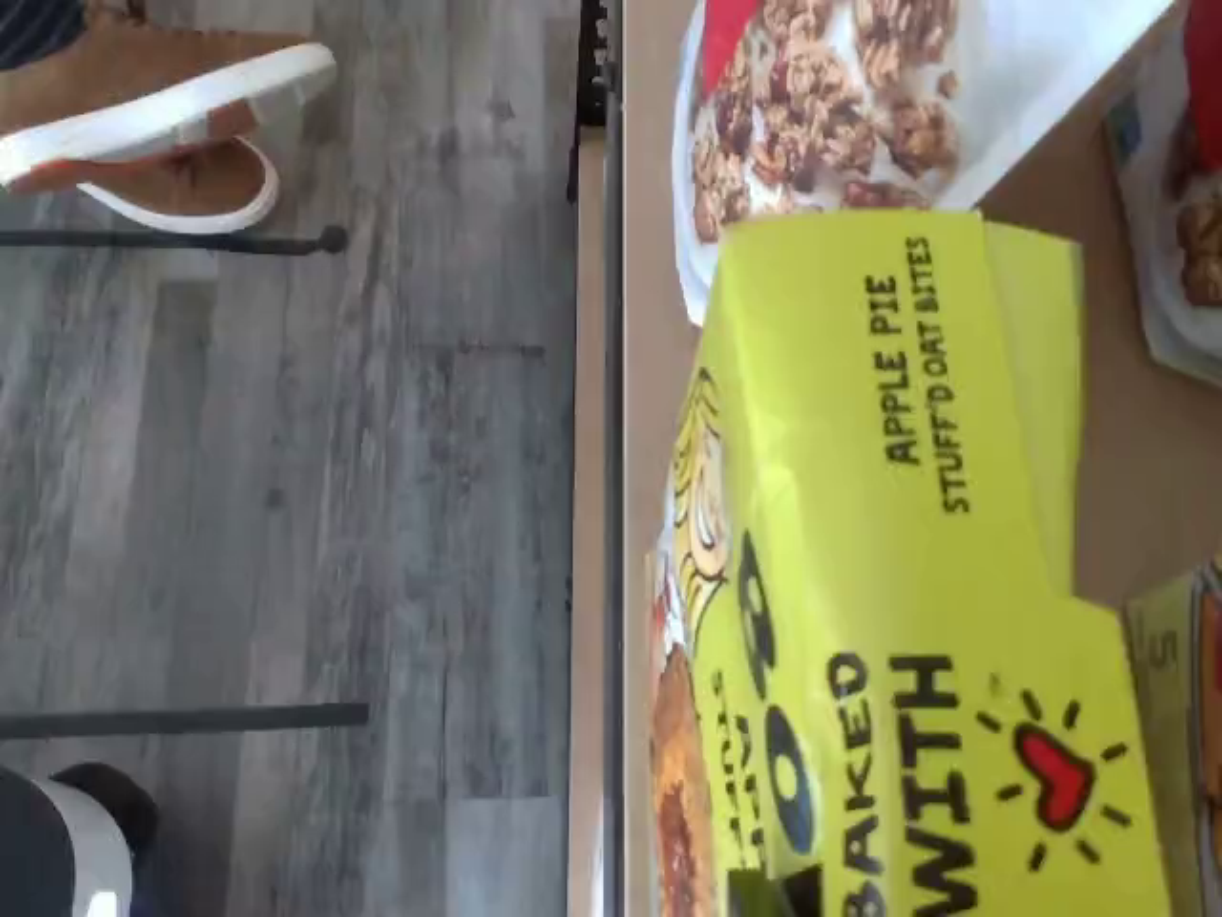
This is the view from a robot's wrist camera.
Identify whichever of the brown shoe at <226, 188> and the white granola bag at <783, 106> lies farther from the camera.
brown shoe
